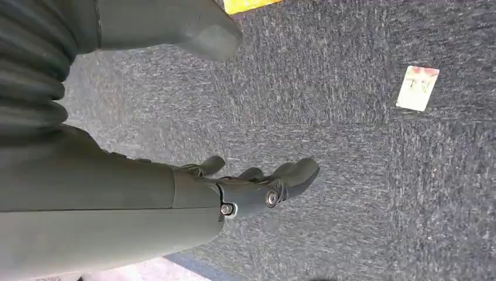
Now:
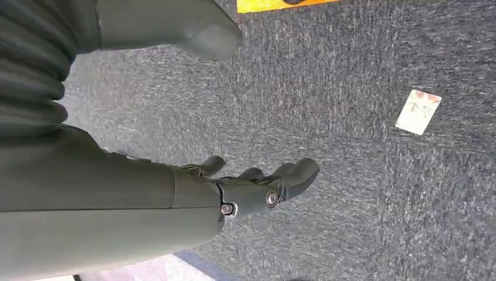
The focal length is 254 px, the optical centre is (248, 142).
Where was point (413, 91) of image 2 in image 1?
[409, 67]
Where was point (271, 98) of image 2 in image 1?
[268, 94]
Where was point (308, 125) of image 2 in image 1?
[308, 117]
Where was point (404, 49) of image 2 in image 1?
[395, 26]
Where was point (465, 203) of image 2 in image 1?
[478, 175]
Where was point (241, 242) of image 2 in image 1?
[254, 247]
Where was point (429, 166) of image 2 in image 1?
[436, 142]
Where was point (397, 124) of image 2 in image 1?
[398, 104]
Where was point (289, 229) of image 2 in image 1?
[301, 227]
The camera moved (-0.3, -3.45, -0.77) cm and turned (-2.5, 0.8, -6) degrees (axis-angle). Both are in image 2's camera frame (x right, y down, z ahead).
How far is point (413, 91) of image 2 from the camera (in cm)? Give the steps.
Same point in image 1: (409, 67)
Lens distortion: small
With the camera's turn undone = (409, 67) rotated by (2.5, -0.8, 6) degrees = (414, 73)
Disparity in y = 73 − 91 = -18 px
Pixels from centre = 73 − 142 = -69 px
Depth = (focal length × move down − pixels from centre × move ahead) / disparity = (254 × (-3.45) − (-69) × (-0.77)) / (-18) = (-876.3 − 53.13) / (-18) = -929.43 / (-18) = 51.6 cm
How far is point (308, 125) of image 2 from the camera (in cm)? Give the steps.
Same point in image 1: (308, 117)
Lens distortion: small
With the camera's turn undone = (308, 117) rotated by (2.5, -0.8, 6) degrees = (307, 112)
Disparity in y = 112 − 125 = -13 px
Pixels from centre = 112 − 142 = -30 px
Depth = (focal length × move down − pixels from centre × move ahead) / disparity = (254 × (-3.45) − (-30) × (-0.77)) / (-13) = (-876.3 − 23.1) / (-13) = -899.4 / (-13) = 69.2 cm
